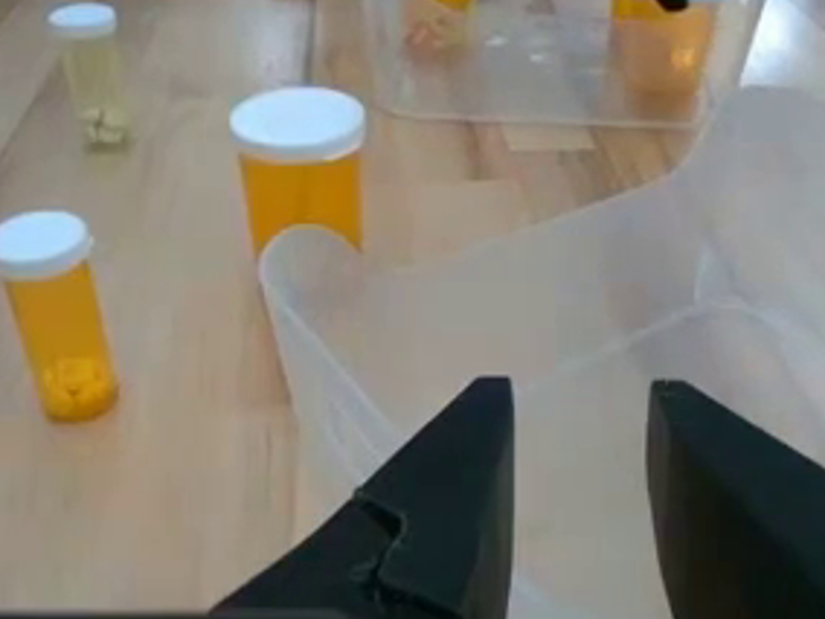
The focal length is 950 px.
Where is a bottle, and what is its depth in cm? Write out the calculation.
Pixel: (85, 24)
Edge pixels: (79, 5), (116, 146)
Size in the image = sqrt((116 - 79)^2 + (146 - 5)^2) = 146 px
Actual size ≈ 6.5 cm
Depth = focal length * actual size / size in the image = 950 * 6.5 / 146 = 42.3 cm
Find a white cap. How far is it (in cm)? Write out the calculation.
Pixel: (297, 126)
Edge pixels: (230, 124), (364, 124)
Size in the image = 364 - 230 = 134 px
Actual size ≈ 4.4 cm
Depth = focal length * actual size / size in the image = 950 * 4.4 / 134 = 31.2 cm
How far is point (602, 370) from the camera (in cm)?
32.2
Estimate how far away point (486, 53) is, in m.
0.463
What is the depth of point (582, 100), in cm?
47.6
